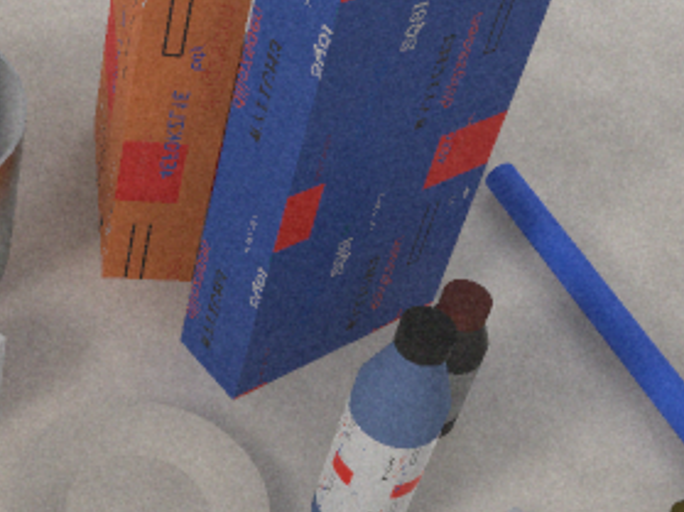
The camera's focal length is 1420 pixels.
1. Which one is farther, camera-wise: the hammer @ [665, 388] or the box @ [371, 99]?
the hammer
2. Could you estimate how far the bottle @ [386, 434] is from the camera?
about 73.7 cm
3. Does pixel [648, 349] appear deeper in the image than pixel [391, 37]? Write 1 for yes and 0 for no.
1
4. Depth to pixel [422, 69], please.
about 75.9 cm
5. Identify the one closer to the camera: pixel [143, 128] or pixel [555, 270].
pixel [143, 128]
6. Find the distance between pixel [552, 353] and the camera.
about 96.1 cm
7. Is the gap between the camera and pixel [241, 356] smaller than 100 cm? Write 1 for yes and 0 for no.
1
